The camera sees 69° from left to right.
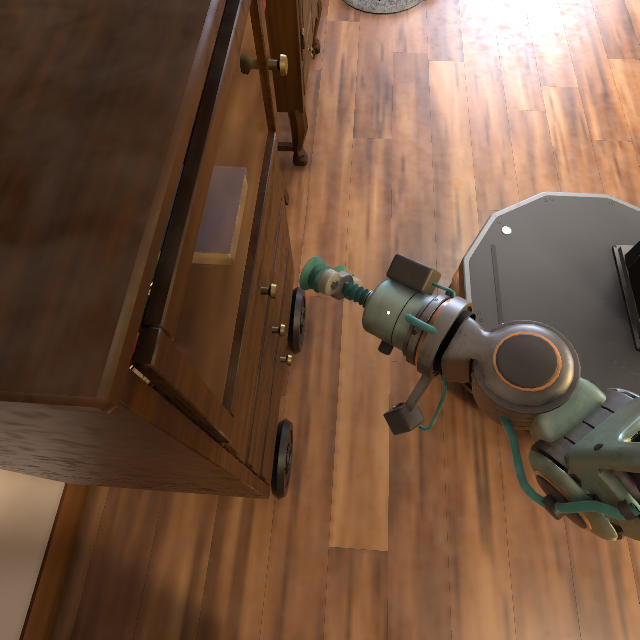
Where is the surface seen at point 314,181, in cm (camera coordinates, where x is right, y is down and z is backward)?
(-1.7, -43.3, -143.9)

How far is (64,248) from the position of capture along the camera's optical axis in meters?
0.258

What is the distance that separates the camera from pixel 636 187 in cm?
140.1

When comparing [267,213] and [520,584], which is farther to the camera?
[520,584]

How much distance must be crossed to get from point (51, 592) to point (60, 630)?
0.083 metres

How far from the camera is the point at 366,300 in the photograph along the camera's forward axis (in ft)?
1.319

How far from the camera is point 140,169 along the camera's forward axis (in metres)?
0.282

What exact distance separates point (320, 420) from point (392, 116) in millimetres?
1056

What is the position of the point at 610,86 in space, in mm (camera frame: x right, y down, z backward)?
(1004, -807, -1593)

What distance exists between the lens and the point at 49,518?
938mm

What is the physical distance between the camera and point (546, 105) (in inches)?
61.41

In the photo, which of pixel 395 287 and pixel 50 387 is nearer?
pixel 50 387

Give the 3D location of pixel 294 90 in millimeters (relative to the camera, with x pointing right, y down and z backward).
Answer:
(-67, -606, -1216)

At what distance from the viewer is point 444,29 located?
174.5 centimetres

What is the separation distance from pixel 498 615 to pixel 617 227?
0.869 metres

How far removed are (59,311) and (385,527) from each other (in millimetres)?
941

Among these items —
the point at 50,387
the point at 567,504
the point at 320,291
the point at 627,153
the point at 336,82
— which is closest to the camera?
the point at 50,387

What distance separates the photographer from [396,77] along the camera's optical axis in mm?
1636

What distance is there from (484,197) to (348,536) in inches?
40.48

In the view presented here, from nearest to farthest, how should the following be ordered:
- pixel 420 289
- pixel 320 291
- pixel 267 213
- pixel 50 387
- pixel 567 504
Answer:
1. pixel 50 387
2. pixel 567 504
3. pixel 420 289
4. pixel 320 291
5. pixel 267 213

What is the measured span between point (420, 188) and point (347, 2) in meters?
0.956

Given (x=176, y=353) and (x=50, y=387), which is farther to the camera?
(x=176, y=353)

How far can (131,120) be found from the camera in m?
0.300
